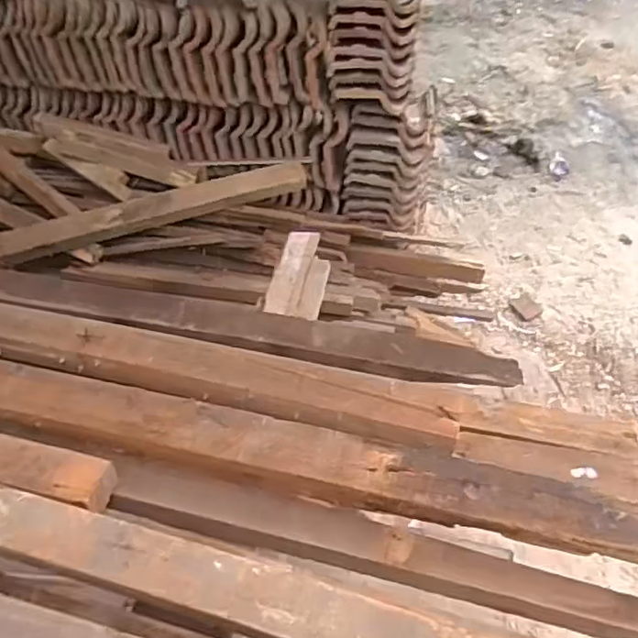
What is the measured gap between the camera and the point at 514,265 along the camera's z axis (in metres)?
2.251

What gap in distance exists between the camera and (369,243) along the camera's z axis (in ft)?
5.603

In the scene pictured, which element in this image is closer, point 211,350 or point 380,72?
point 211,350

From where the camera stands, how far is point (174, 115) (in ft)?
5.383

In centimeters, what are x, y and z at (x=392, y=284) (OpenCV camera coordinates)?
(22.6, -10.5, 177.7)

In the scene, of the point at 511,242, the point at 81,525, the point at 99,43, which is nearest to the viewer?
the point at 81,525

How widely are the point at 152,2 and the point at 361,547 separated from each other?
1.442 metres

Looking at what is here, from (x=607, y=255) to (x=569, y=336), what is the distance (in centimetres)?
55.3

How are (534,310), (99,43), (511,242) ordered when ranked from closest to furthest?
(99,43) < (534,310) < (511,242)

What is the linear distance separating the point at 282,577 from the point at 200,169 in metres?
1.369

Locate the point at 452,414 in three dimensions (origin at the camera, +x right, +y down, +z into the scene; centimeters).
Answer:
(15.3, 11.0, 66.6)

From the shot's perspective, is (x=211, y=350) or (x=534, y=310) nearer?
(x=211, y=350)

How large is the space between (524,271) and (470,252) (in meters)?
0.219

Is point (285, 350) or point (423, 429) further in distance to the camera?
point (285, 350)

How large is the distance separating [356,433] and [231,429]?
0.139 metres

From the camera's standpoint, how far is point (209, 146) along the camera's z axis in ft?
5.521

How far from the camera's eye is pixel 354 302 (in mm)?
1519

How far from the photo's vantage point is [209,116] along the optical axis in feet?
5.363

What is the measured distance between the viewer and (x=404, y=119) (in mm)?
1631

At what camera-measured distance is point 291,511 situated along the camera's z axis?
2.039 ft

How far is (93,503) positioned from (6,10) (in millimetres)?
1540

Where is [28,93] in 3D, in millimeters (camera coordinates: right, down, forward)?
(-853, -662, 1707)

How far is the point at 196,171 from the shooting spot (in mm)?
1663
